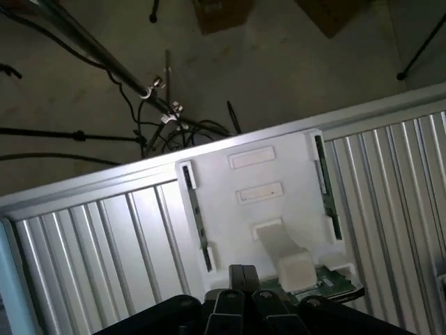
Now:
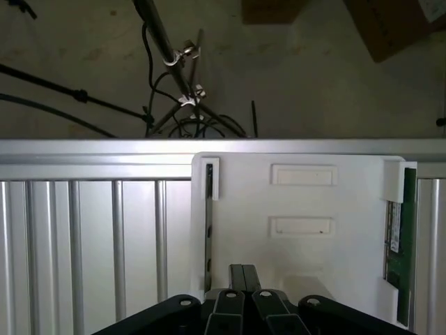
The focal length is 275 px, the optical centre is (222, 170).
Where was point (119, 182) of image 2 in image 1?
[129, 194]
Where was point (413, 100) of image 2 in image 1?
[371, 63]
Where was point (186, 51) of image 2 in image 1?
[155, 83]
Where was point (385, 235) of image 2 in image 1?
[319, 183]
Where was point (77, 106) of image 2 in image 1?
[76, 145]
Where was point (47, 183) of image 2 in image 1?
[82, 206]
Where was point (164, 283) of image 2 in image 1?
[178, 254]
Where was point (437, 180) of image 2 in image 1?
[346, 137]
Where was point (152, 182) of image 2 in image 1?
[152, 188]
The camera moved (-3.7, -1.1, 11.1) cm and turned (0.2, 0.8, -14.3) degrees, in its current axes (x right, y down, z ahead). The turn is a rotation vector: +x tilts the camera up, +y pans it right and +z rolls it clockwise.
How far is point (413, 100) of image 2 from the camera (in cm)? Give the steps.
Same point in image 1: (371, 63)
Lens distortion: small
Corrected for the turn = (371, 63) rotated by (-0.2, -0.8, 14.3) degrees = (387, 104)
Parallax in x = 387 - 413 = -26 px
Pixels from centre = 387 - 222 = 165 px
Depth = (focal length · move right - pixels from centre · move ahead) / parallax = (275 · (-3.7) - 165 · 11.1) / (-26) = (-1017.5 - 1831.5) / (-26) = -2849 / (-26) = 109.6 cm
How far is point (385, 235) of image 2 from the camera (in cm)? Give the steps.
Same point in image 1: (319, 183)
Lens distortion: small
Corrected for the turn = (319, 183) rotated by (-0.2, -0.8, 14.3) degrees = (308, 207)
Parallax in x = 308 - 385 = -77 px
Pixels from centre = 308 - 222 = 86 px
Depth = (focal length · move right - pixels from centre · move ahead) / parallax = (275 · (-3.7) - 86 · 11.1) / (-77) = (-1017.5 - 954.6) / (-77) = -1972.1 / (-77) = 25.6 cm
